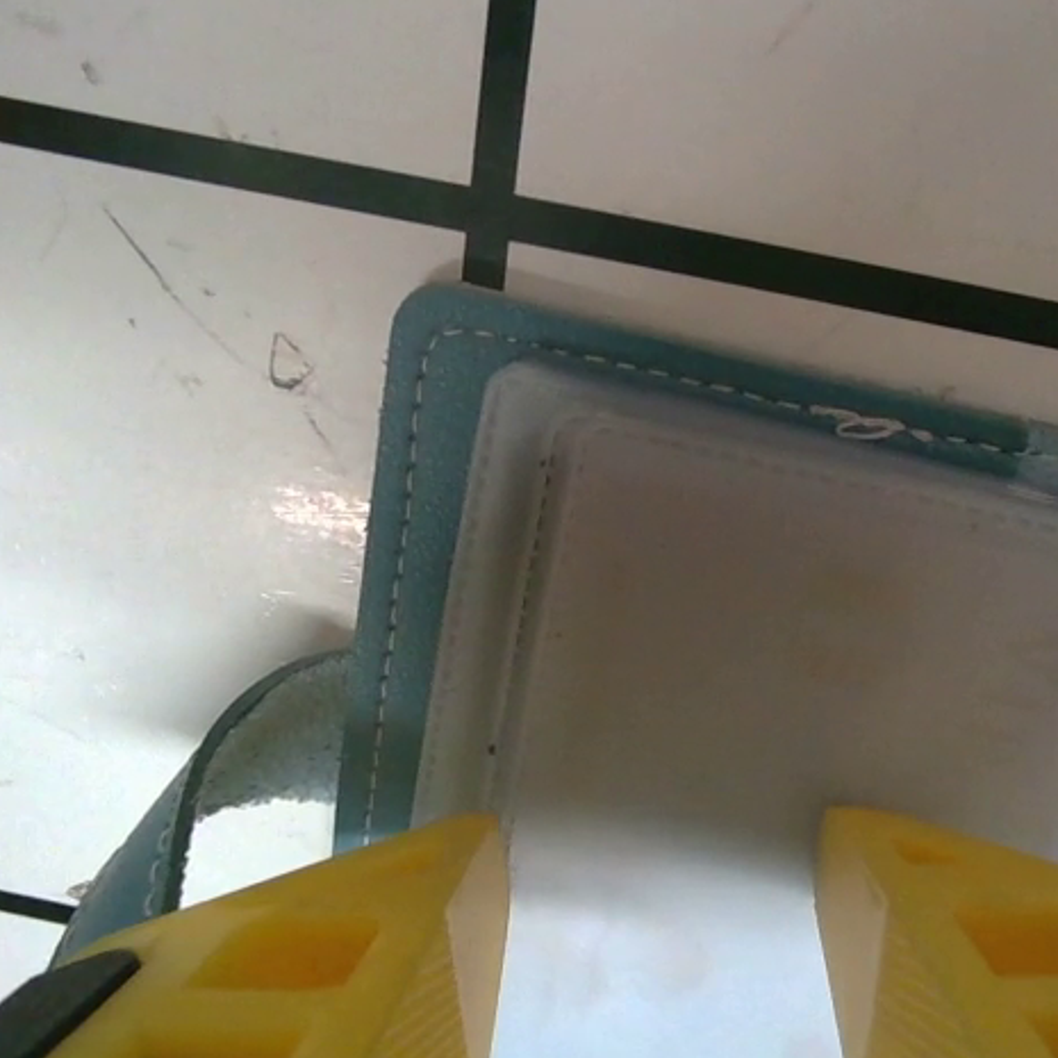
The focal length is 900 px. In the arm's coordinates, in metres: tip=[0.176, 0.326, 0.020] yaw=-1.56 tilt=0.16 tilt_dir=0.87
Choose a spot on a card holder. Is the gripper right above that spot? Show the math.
Card holder: pixel (399, 565)
Where the gripper would land: (663, 856)
Offset right in the image ≈ -0.026 m
Offset up in the image ≈ 0.031 m
Image right, in the arm's axes = (cos(yaw), sin(yaw)) = (cos(-1.56), sin(-1.56)) = (0.011, -1.000)
Image up, in the arm's axes = (-sin(yaw), cos(yaw)) = (1.000, 0.011)
Move = offset right · image right + offset up · image up = -0.026 · (0.011, -1.000) + 0.031 · (1.000, 0.011) = (0.031, 0.026) m
Goal = tip + move = (0.176, 0.326) + (0.031, 0.026) = (0.207, 0.352) m
Distance to move = √(0.031² + 0.026²) = 0.040 m
Lined up (within 0.02 m)? 0.040 ≥ 0.02, so no
